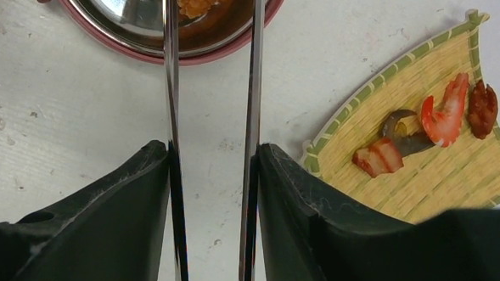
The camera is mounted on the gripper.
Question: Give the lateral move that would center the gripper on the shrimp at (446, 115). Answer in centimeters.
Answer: Roughly 21.5cm to the right for the shrimp at (446, 115).

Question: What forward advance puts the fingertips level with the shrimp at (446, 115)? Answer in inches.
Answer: That'd be 5.0in.

